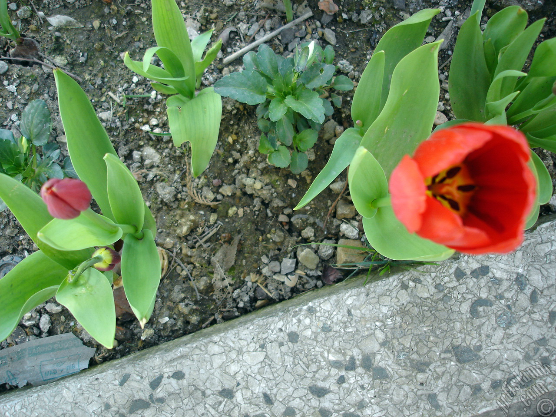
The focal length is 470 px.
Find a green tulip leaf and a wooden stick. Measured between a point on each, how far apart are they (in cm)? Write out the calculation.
Green tulip leaf: at (85, 138), depth: about 39.5 cm
Wooden stick: at (265, 38), depth: about 52.9 cm
Difference across the image: about 20.0 cm
Depth difference = 52.9 - 39.5 = 13.4 cm
Total distance = sqrt(difference across the image^2 + depth difference^2) = sqrt(20.0^2 + 13.4^2) = 24.1 cm
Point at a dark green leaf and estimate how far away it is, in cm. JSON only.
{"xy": [243, 87], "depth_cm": 42.4}
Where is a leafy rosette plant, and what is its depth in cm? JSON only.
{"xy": [287, 99], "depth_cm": 42.7}
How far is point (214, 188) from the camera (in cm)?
51.3
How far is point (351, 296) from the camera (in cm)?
43.6
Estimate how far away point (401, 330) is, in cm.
42.7
